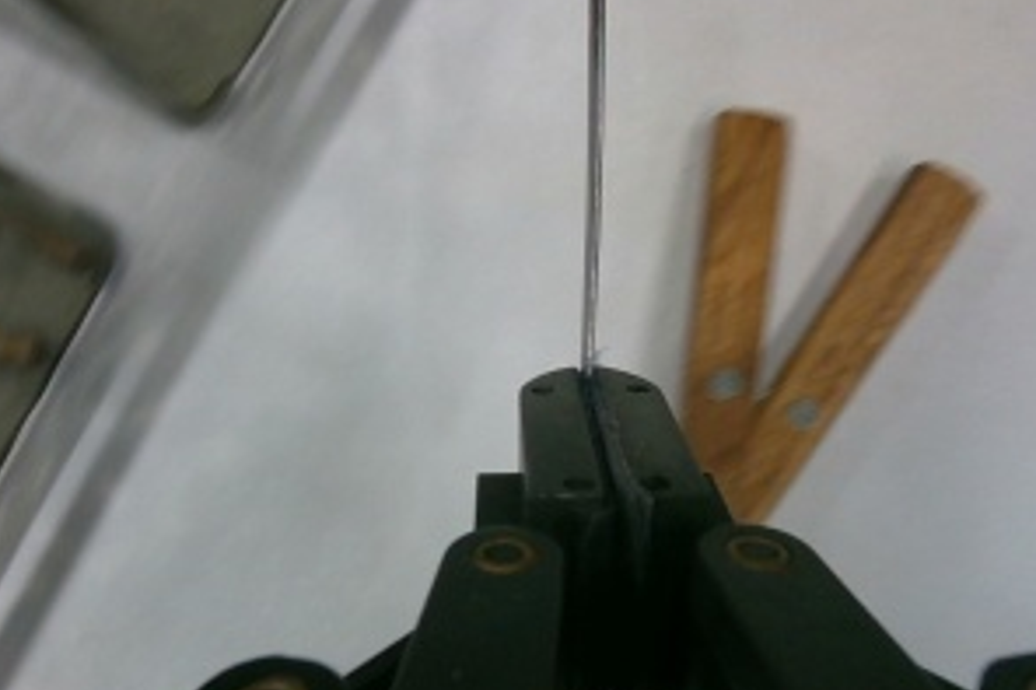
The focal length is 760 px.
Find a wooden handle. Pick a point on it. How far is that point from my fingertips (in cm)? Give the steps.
Where the fingertips would meet: pixel (585, 429), depth ~ 11.4 cm
Wooden handle: pixel (750, 141), depth ~ 16.0 cm
Ahead = object depth - fingertip depth = 16.0 - 11.4 = 4.6 cm
Right of the fingertips ~ 3.9 cm
Down from the fingertips ~ -5.8 cm
Straight-line distance = sqrt(ahead**2 + right**2 + down**2) = sqrt(4.6**2 + 3.9**2 + (-5.8)**2) = 8.4 cm
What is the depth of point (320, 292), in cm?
16.9
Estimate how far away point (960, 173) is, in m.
0.170
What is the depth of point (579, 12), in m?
0.174
